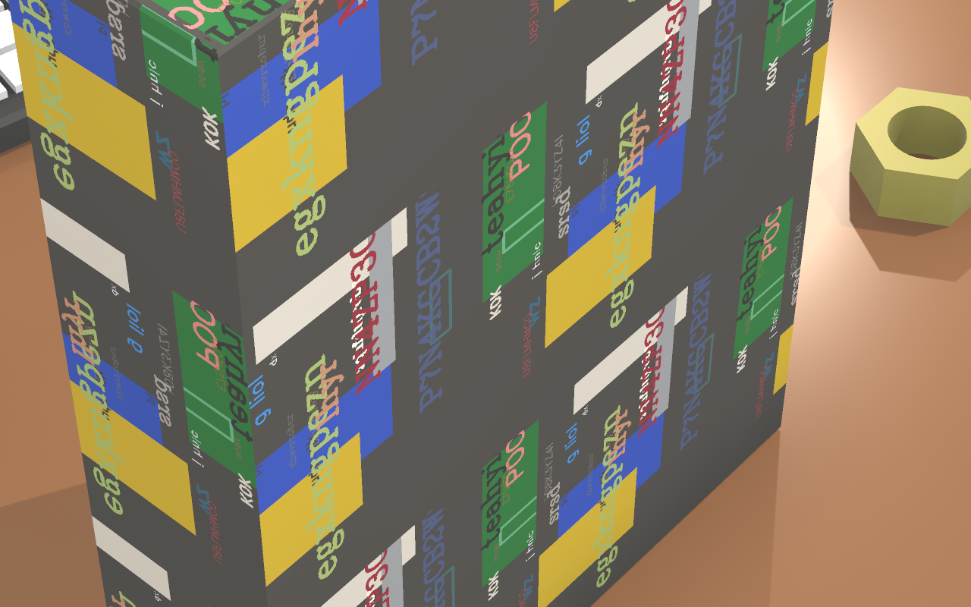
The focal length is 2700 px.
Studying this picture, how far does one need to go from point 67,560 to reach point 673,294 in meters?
0.191

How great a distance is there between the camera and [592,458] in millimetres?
687

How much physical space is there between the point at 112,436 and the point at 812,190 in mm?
320

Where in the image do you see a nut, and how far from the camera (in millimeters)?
(909, 175), 826 millimeters

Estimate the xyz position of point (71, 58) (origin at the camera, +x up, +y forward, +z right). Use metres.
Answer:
(0.047, 0.512, -0.079)

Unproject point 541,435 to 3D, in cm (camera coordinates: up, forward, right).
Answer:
(-3.2, 65.7, 1.4)

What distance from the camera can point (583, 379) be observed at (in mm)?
660

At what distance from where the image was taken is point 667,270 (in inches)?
26.23

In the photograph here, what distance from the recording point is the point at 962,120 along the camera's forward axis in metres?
0.841

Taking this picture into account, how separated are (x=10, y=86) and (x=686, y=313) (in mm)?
275

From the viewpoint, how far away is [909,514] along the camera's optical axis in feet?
2.487

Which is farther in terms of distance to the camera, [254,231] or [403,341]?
[403,341]

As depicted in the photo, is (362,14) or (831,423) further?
(831,423)

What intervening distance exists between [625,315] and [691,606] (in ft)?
0.367

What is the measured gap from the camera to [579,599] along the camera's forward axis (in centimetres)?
72.6

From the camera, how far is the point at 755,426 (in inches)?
30.08

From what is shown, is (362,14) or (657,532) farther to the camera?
(657,532)

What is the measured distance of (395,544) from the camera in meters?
0.624
